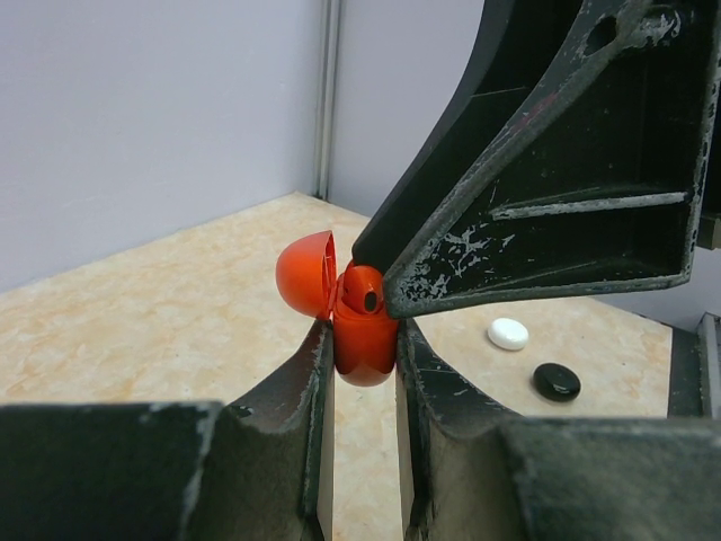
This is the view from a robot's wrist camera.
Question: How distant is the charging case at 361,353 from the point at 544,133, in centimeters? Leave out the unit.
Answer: 8

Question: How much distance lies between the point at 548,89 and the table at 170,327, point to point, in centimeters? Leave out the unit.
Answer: 49

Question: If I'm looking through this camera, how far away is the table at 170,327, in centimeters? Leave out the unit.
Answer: 50

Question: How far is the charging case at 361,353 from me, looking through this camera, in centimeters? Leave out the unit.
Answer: 13

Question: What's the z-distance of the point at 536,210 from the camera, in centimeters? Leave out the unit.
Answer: 11

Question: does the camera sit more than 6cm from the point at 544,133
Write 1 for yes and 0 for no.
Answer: 1

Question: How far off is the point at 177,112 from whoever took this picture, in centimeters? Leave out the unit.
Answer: 64

